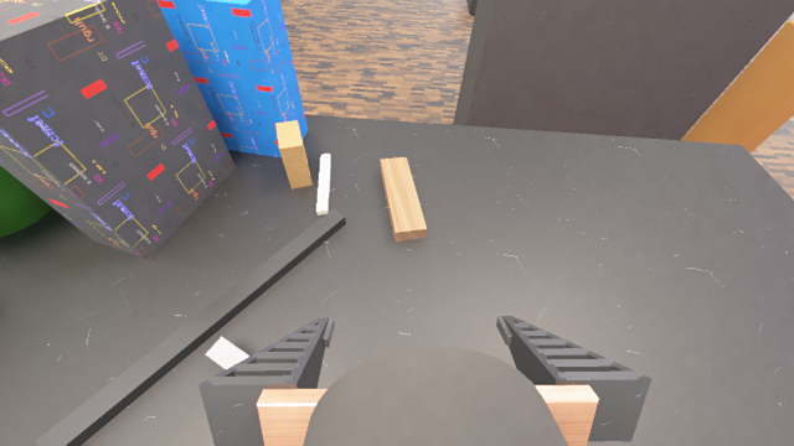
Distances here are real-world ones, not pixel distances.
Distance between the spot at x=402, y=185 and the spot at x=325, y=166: 105 mm
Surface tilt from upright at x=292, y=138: 90 deg
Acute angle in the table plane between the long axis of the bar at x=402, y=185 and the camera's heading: 12 deg
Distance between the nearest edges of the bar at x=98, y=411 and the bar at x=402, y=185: 50 mm
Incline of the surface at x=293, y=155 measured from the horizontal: 90 deg
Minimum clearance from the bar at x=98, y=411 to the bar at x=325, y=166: 7 mm
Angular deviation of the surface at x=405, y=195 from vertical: 90 deg
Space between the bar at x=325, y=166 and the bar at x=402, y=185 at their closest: 65 mm
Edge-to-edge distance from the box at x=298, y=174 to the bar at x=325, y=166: 9 mm
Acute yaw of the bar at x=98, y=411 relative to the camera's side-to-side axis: 51 deg
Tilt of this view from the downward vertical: 38 deg
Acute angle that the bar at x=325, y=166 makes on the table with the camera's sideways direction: 85 deg
